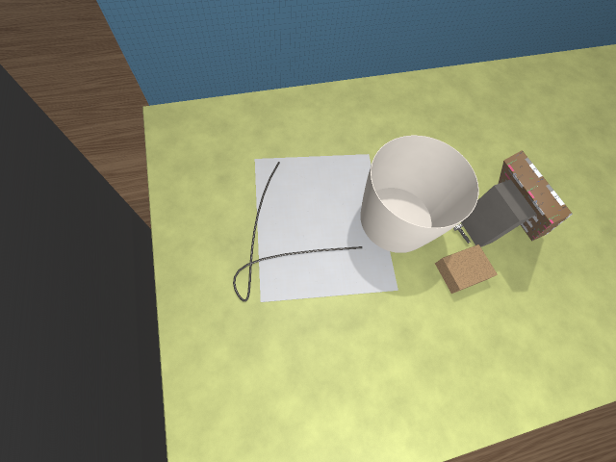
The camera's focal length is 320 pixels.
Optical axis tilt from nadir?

24 degrees

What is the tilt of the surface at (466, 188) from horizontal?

86 degrees

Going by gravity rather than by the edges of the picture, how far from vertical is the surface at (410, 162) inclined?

6 degrees

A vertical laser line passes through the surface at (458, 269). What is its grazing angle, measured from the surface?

90 degrees

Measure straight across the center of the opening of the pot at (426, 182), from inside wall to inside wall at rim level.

18cm

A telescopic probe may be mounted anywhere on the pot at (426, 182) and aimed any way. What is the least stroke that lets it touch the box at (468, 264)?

4cm

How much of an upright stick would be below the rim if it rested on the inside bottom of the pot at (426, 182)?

15cm

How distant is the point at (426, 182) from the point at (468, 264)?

18cm

